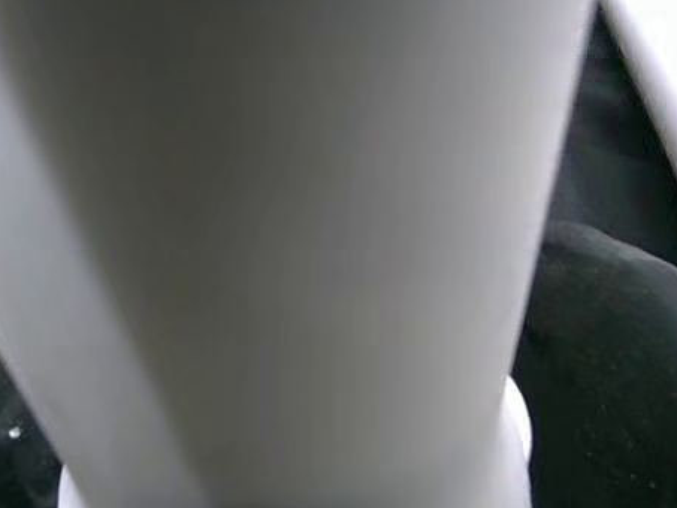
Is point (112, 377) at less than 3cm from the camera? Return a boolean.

false

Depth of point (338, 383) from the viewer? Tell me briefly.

Point (338, 383) sits about 6.3cm away.

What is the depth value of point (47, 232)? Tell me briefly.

Roughly 5.3cm.

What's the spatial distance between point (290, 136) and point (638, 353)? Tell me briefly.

Estimated: 4.3cm.

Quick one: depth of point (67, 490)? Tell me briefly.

7.0cm, roughly.

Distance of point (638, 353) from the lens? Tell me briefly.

6.6cm, roughly.

